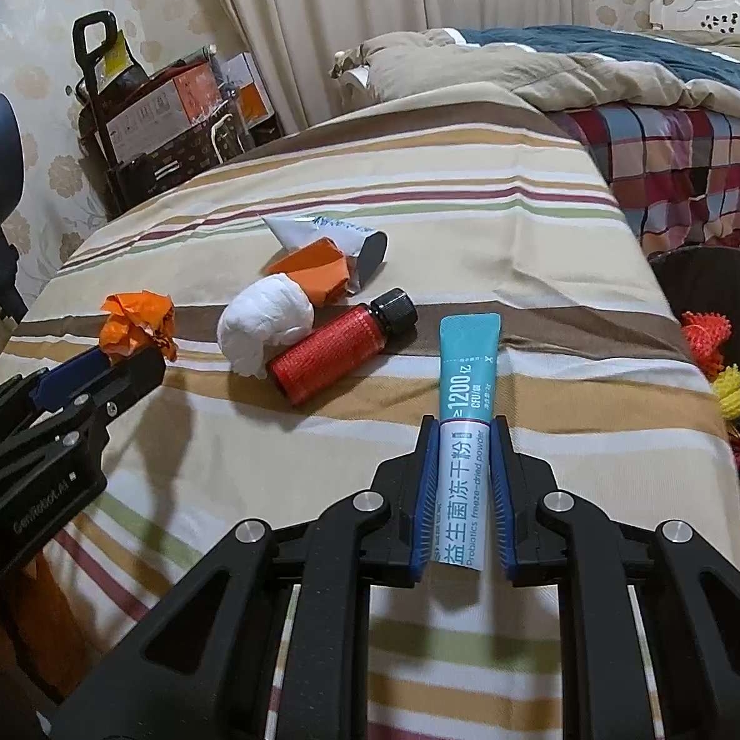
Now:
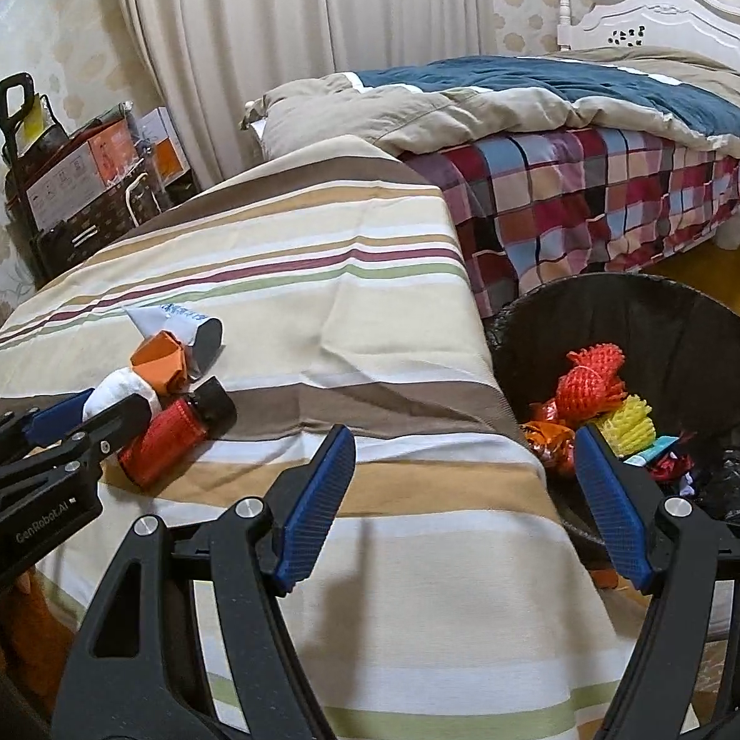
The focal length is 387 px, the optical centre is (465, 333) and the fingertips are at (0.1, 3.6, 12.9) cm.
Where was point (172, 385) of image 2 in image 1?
[330, 297]
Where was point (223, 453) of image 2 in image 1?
[403, 368]
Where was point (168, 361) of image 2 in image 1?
[330, 269]
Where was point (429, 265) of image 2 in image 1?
[596, 210]
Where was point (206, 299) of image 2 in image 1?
[353, 218]
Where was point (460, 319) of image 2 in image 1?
[641, 261]
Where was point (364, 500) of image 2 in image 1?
[583, 416]
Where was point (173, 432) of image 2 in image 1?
[350, 343]
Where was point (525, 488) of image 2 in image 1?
[718, 418]
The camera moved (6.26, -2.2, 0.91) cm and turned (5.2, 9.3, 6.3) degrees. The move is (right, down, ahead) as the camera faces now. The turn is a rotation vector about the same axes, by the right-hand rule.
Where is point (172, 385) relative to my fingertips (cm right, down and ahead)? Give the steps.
Match in image 1: (330, 297)
Lens distortion: too large to triangulate
Estimated depth ≈ 16.5 cm
Right of the camera ≈ -16.1 cm
Down from the camera ≈ 2.9 cm
From the fingertips = (right, down, depth) − fingertips = (-16.1, 2.9, 16.5) − (0.1, 3.6, 12.9) = (-16.2, -0.7, 3.6) cm
Between the fingers? no
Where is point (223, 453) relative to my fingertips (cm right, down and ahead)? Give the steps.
Match in image 1: (403, 368)
Lens distortion: too large to triangulate
Estimated depth ≈ 14.8 cm
Right of the camera ≈ -11.3 cm
Down from the camera ≈ 5.6 cm
From the fingertips = (right, down, depth) − fingertips = (-11.3, 5.6, 14.8) − (0.1, 3.6, 12.9) = (-11.4, 2.0, 1.9) cm
Between the fingers? no
